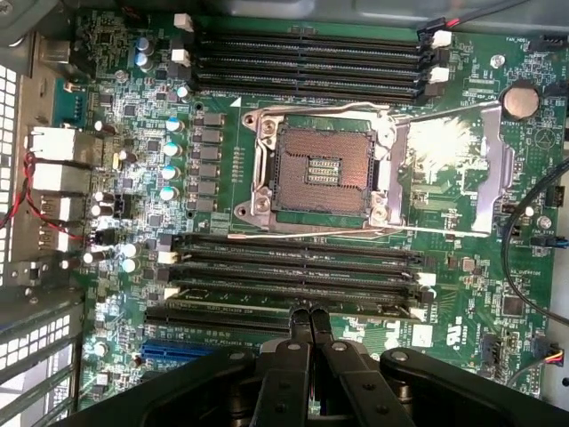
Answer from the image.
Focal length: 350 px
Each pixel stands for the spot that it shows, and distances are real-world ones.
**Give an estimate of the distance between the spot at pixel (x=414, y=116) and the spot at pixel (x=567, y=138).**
About 0.093 m.

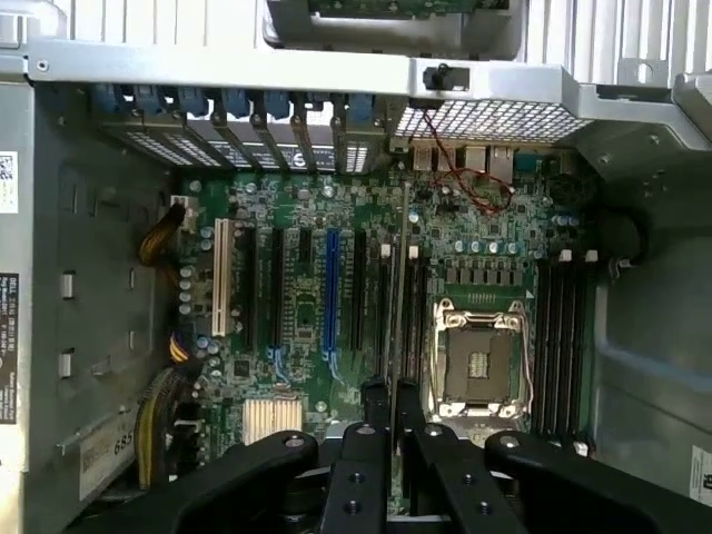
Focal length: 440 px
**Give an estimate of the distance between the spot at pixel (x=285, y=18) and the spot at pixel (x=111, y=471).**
About 0.328 m.

